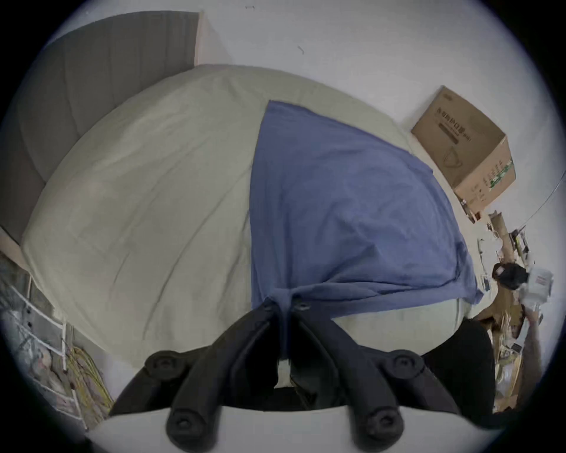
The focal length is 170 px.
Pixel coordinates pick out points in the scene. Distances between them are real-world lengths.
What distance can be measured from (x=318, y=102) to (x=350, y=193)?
418 millimetres

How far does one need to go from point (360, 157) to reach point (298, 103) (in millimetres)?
252

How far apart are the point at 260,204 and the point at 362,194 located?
0.17 metres

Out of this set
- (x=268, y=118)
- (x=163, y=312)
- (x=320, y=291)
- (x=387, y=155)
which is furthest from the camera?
(x=387, y=155)

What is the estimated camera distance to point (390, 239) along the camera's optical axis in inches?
9.11

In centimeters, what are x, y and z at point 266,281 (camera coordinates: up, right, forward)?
(-5.2, -1.6, 15.3)

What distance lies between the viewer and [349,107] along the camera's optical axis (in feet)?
1.81

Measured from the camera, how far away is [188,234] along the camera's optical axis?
0.505 ft

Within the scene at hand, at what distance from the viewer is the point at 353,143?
34.8cm

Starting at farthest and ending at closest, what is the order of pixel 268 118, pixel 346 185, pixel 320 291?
pixel 268 118, pixel 346 185, pixel 320 291

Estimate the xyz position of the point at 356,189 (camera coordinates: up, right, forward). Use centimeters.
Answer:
(6.3, 12.1, 25.7)

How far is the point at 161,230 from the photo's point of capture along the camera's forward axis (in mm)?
147

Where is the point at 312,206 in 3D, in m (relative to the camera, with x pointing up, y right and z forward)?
(0.027, 0.037, 0.212)

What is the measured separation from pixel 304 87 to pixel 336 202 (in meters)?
0.65

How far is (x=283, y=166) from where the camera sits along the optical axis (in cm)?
23.6

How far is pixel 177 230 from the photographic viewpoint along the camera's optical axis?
0.499 ft

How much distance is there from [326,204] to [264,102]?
33.1cm

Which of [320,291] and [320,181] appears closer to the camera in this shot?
[320,291]

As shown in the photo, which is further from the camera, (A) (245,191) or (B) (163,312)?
(A) (245,191)

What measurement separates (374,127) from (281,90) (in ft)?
1.18

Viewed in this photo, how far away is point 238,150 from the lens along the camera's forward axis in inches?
9.05

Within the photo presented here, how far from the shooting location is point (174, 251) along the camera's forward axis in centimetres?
14.2

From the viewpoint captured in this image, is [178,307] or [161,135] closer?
[178,307]
